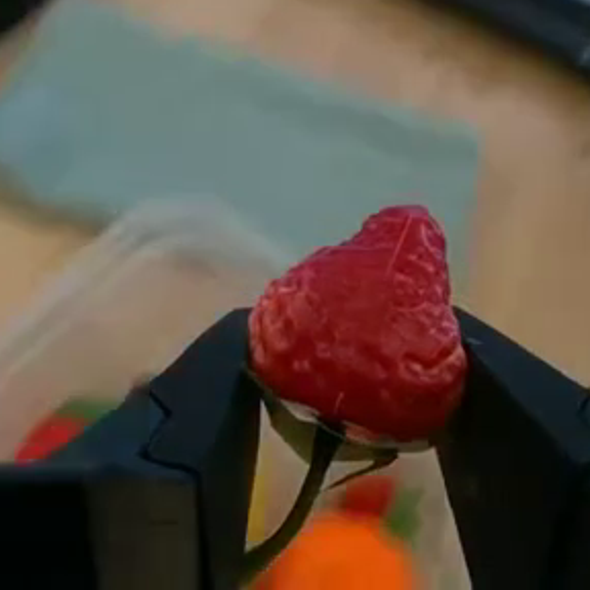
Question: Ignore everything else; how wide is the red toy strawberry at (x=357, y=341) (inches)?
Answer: 1.1

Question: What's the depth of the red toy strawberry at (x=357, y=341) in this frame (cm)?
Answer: 8.2

